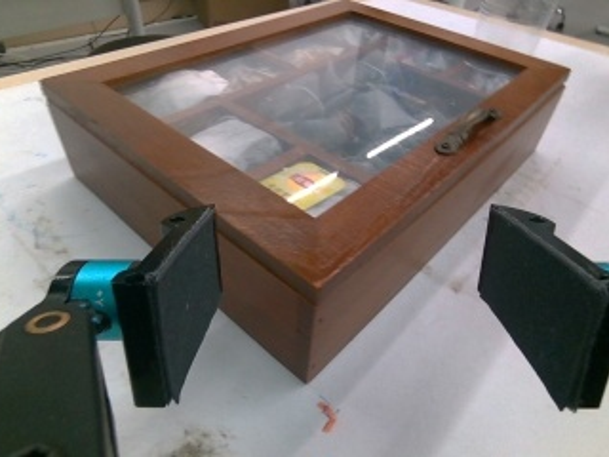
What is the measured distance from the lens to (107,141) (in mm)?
189

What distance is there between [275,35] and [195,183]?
18.8 cm

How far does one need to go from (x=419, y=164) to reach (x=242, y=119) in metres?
0.095

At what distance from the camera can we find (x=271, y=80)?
25.4cm

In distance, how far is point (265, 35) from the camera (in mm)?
294

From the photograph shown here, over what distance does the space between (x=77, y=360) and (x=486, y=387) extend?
159mm

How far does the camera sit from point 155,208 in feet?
0.608

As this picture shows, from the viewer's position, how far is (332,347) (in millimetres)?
164

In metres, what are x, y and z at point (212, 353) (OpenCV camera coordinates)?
(-0.038, 0.052, 0.172)

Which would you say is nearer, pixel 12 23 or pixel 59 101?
pixel 59 101

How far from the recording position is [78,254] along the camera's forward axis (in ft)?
0.683

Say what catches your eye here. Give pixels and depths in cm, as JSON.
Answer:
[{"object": "small metal handle", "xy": [467, 130], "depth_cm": 19.6}]

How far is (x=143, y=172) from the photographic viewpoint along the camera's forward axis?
177 mm

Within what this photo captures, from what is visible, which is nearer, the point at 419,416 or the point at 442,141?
the point at 419,416

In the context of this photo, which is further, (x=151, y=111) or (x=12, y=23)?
(x=12, y=23)

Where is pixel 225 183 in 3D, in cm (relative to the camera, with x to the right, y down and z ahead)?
(-3.0, -1.7, 16.0)

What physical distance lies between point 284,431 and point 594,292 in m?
0.118

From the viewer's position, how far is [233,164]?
18.5cm
